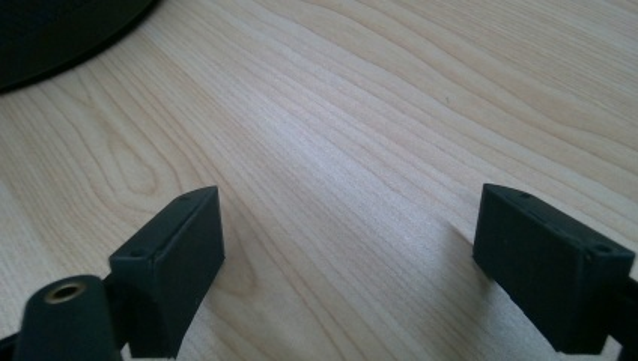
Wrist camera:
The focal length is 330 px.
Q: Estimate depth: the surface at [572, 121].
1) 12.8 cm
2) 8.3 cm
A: 1
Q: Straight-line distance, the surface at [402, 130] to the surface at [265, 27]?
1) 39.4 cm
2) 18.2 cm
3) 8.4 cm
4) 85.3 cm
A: 3
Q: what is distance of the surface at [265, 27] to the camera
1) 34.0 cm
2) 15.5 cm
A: 2
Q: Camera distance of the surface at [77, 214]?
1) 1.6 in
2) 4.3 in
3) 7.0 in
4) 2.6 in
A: 2
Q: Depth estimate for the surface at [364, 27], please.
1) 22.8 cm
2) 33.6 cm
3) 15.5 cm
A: 3
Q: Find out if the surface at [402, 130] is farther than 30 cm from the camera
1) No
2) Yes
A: 1
